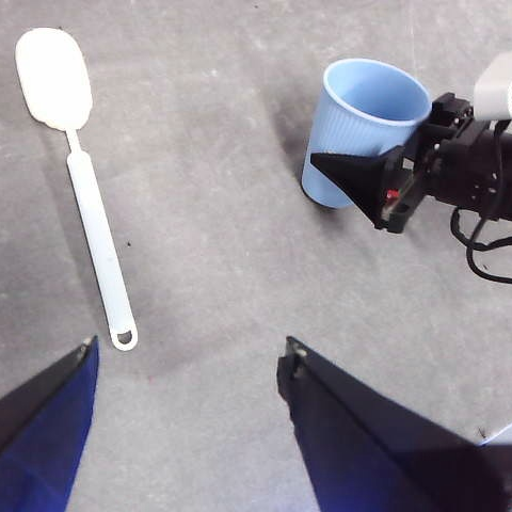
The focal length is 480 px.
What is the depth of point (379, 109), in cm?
42.2
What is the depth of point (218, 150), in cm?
46.2
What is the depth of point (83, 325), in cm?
35.8
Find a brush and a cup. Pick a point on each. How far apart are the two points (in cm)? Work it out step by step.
Brush: pixel (94, 229), depth ≈ 37.9 cm
Cup: pixel (366, 117), depth ≈ 35.9 cm
Gap in the image plane ≈ 22.1 cm
Depth gap = 37.9 − 35.9 = 2.0 cm
Total distance = √(gap in the image plane² + depth gap²) = √(22.1² + 2.0²) = 22.2 cm
